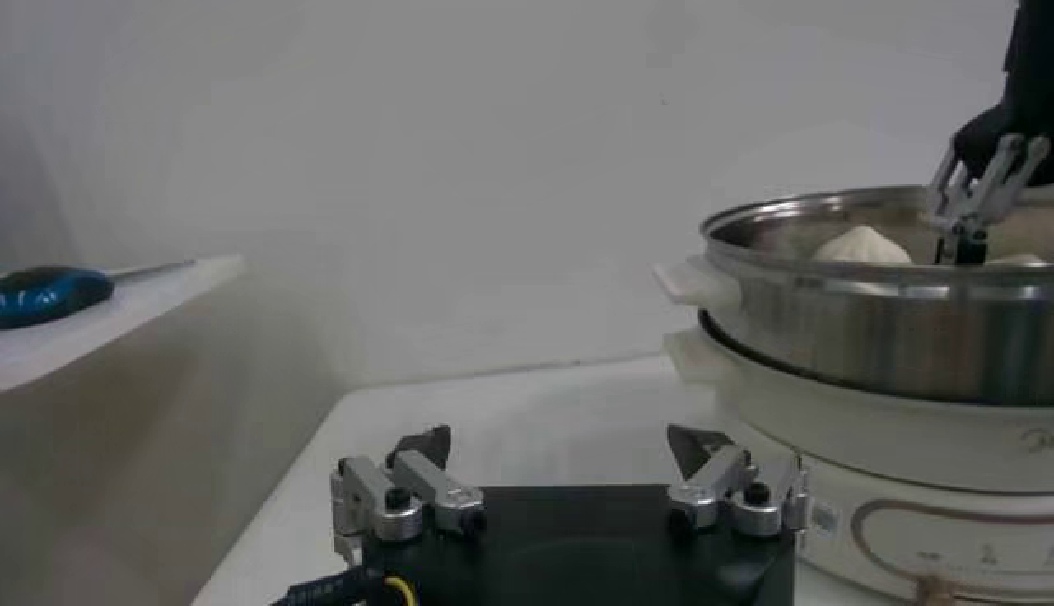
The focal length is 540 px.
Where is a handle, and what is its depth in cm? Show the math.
Pixel: (697, 285)
Endpoints: (659, 284), (738, 284)
Apparent size = 738 − 659 = 79 px
True size ≈ 5.3 cm
Depth = focal length × true size / apparent size = 540 × 5.3 / 79 = 36.2 cm
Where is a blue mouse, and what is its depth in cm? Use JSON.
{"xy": [45, 293], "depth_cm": 41.0}
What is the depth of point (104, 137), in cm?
63.8
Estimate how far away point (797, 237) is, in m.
0.49
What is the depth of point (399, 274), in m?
0.69
